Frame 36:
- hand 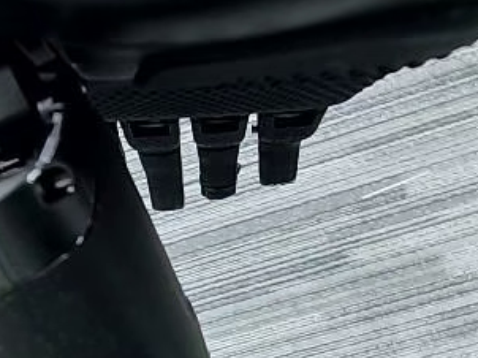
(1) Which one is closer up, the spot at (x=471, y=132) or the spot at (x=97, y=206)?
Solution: The spot at (x=97, y=206).
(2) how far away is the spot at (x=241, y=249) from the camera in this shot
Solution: 61.6 cm.
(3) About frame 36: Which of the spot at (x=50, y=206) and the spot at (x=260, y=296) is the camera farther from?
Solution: The spot at (x=260, y=296).
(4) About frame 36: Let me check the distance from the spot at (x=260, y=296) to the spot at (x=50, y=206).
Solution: 55.4 cm.
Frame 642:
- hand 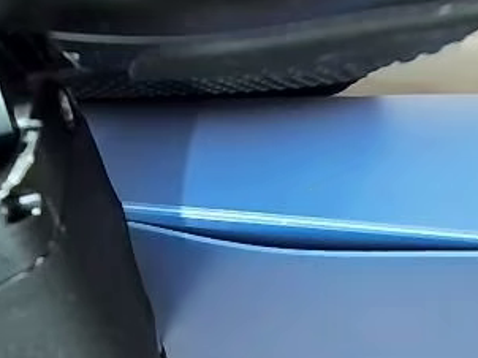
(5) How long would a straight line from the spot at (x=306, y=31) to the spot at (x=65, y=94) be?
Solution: 3.1 cm.
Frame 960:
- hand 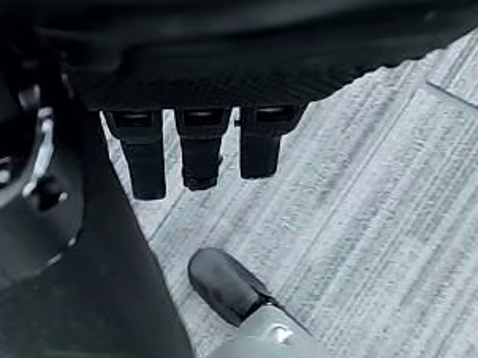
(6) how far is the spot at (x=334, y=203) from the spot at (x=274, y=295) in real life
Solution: 13.9 cm.
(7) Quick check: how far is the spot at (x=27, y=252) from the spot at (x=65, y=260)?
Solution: 0.6 cm.
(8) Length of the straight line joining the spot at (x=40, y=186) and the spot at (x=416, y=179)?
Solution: 63.5 cm.
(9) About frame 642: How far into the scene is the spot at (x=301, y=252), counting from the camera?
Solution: 7.9 cm.
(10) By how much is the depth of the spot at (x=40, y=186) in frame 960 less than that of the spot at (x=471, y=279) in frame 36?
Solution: 54.7 cm.
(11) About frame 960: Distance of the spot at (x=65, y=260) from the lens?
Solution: 6.4 cm.
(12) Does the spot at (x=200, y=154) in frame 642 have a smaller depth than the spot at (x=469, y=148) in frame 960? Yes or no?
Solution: Yes.
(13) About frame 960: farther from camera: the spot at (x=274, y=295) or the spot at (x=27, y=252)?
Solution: The spot at (x=274, y=295).
